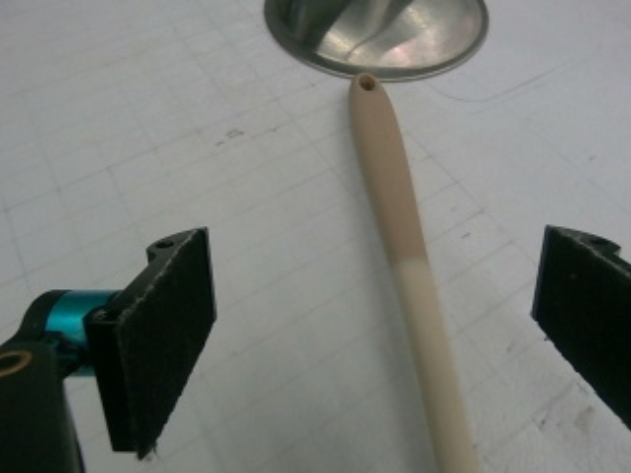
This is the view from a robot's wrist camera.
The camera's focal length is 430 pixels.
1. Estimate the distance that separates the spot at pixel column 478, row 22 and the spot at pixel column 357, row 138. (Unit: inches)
5.2 in
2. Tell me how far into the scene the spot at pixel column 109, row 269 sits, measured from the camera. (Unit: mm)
186 mm
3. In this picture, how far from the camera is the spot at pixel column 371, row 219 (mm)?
197 mm
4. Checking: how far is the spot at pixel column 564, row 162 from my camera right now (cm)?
21.5 cm
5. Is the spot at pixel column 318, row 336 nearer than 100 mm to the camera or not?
no
